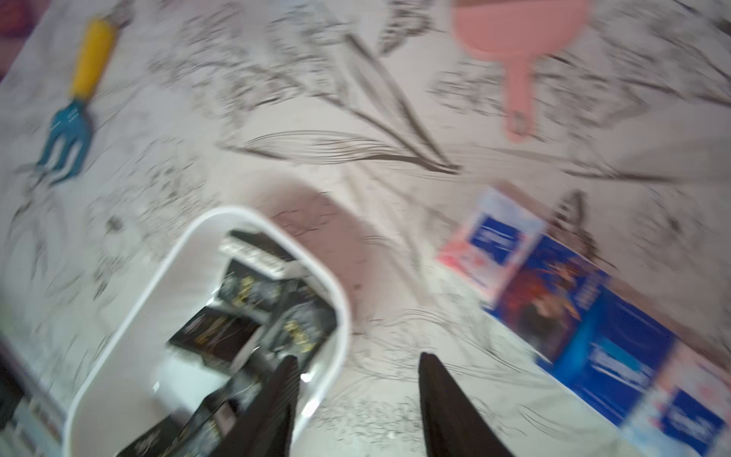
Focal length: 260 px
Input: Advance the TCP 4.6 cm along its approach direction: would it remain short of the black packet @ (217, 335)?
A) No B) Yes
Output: B
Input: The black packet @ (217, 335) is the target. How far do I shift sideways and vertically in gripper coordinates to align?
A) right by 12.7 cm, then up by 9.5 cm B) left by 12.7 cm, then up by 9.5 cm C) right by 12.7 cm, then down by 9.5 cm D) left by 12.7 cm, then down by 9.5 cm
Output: D
